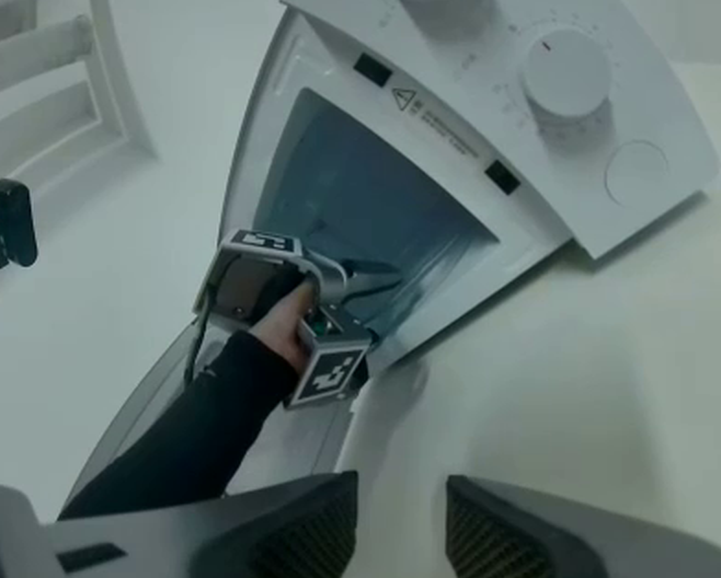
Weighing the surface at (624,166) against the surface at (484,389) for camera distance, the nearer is the surface at (624,166).
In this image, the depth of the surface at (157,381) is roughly 26 cm.
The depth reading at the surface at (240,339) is 19 cm.
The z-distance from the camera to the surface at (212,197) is 62 cm.
